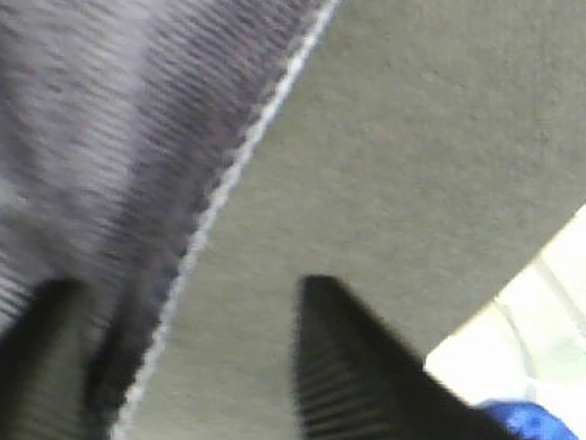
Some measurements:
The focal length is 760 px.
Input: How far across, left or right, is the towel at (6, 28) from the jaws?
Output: left by 2.8cm
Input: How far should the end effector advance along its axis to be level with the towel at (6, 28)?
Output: around 1.7cm
